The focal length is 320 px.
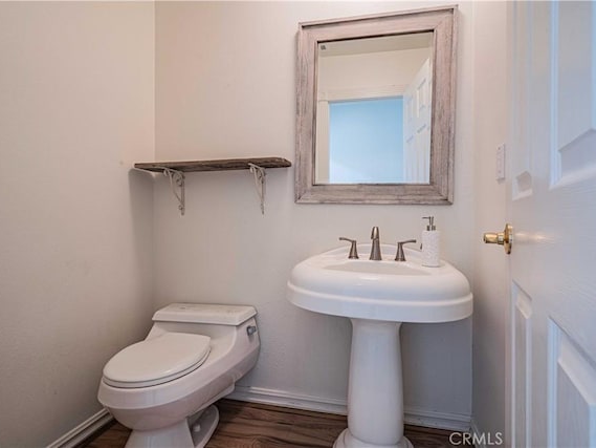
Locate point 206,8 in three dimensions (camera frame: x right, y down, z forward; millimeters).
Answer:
(-468, -1112, 1682)

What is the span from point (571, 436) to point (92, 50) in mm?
1853

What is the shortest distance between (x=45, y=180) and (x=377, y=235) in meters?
1.28

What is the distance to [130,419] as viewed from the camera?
3.58ft

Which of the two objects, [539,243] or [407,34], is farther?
[407,34]

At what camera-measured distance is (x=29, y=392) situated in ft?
3.86

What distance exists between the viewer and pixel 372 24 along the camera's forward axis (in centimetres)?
144

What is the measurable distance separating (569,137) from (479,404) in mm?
1250

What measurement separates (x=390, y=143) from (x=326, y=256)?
0.59 meters

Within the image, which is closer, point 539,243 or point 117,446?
point 539,243

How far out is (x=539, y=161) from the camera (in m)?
0.48

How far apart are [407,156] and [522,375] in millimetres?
1042

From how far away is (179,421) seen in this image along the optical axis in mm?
1184

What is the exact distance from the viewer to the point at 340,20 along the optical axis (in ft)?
4.85

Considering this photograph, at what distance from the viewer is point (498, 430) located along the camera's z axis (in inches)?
38.4

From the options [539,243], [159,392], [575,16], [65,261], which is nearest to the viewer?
[575,16]

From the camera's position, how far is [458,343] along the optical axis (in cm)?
138

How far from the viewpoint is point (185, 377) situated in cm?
114

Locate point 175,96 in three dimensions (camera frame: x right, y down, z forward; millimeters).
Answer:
(-648, -681, 1738)

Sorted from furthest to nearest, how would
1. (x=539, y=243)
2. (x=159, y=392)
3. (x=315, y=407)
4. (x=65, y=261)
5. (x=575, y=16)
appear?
(x=315, y=407) → (x=65, y=261) → (x=159, y=392) → (x=539, y=243) → (x=575, y=16)

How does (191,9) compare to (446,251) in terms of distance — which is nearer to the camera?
(446,251)

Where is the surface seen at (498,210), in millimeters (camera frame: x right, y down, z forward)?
(656, -44, 1020)

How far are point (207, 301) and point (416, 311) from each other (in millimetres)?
1132
